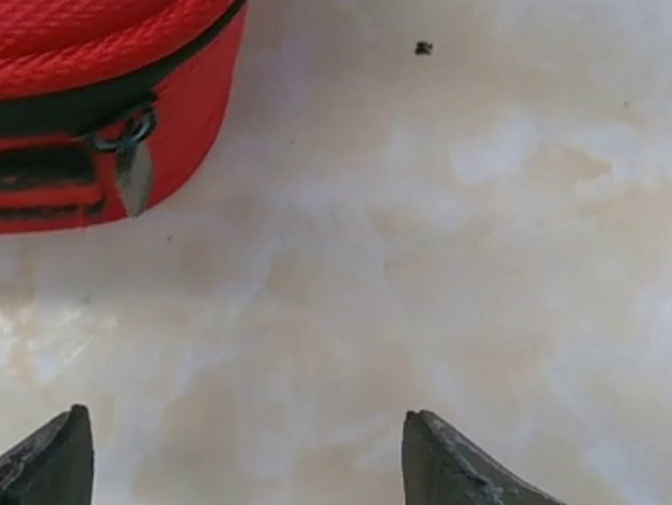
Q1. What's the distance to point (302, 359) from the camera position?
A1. 202 mm

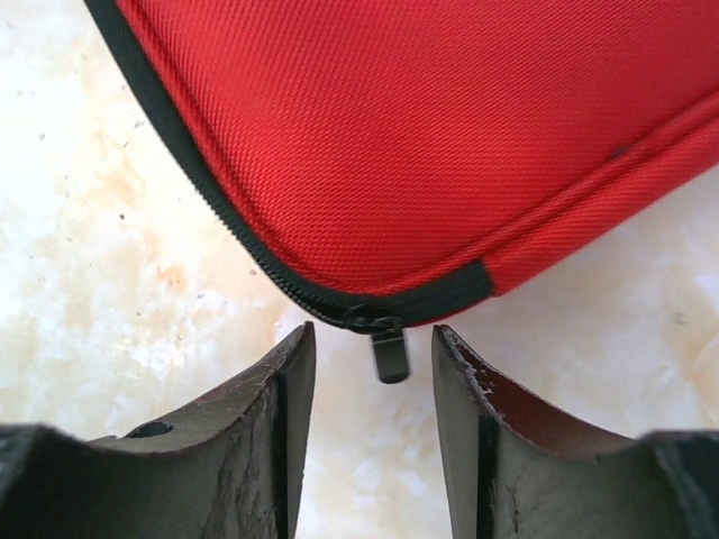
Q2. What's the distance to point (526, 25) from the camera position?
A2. 124 mm

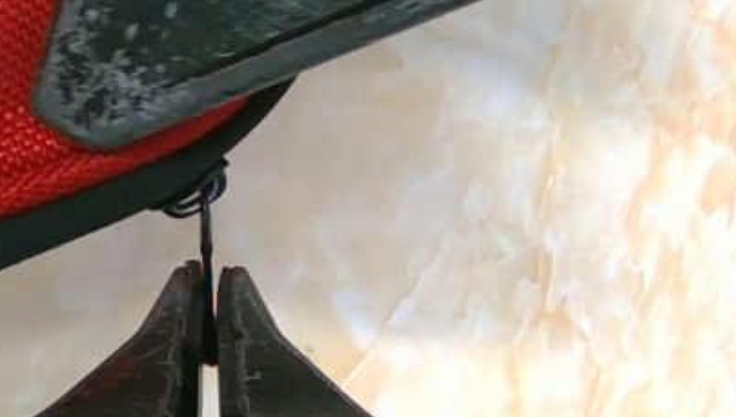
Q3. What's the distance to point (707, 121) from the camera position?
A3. 336 mm

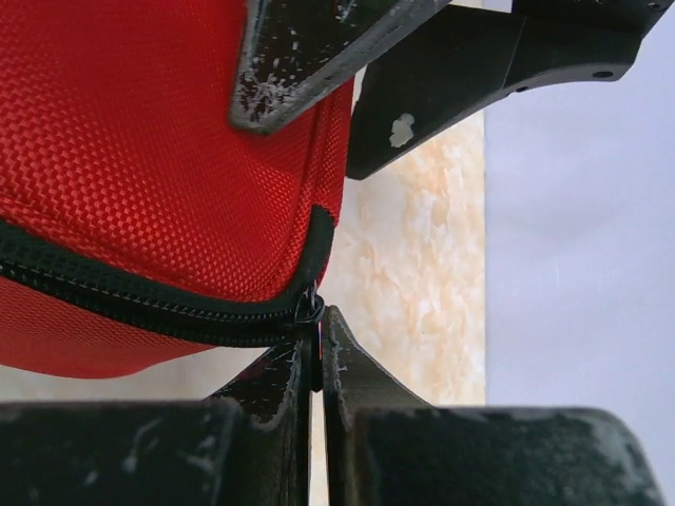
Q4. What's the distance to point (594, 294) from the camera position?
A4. 387 mm

